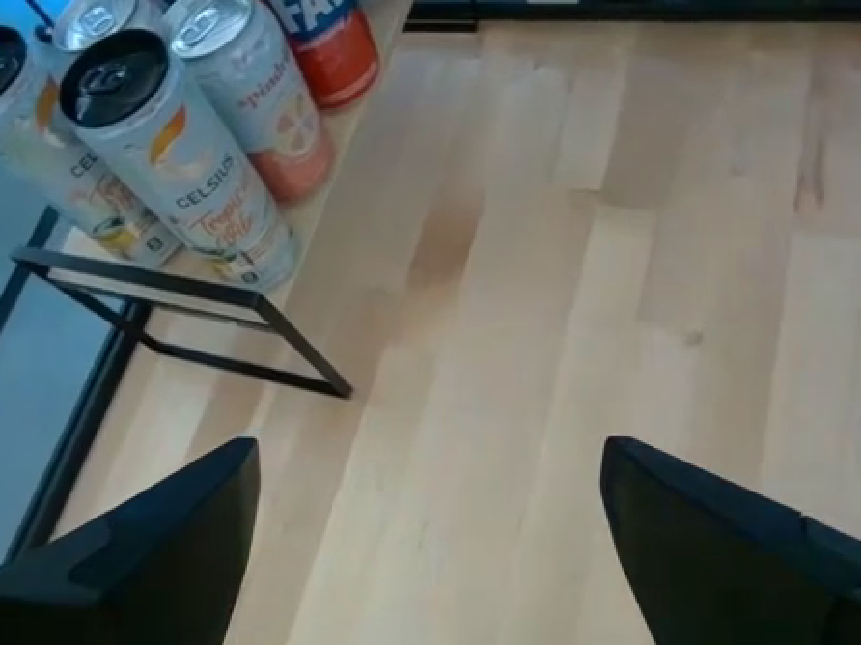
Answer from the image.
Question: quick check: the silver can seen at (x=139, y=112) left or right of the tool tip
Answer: Left.

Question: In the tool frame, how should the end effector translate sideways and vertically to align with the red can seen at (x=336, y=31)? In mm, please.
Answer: Left: 29 millimetres; up: 111 millimetres.

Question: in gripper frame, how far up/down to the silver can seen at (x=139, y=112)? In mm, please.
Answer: Up: 61 millimetres.

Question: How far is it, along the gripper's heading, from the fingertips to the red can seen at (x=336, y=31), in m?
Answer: About 0.327 metres.

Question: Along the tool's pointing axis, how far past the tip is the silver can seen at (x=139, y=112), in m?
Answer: About 0.182 metres.

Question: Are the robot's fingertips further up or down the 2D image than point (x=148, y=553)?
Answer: Up.

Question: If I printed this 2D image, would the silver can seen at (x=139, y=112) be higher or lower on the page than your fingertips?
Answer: Higher.

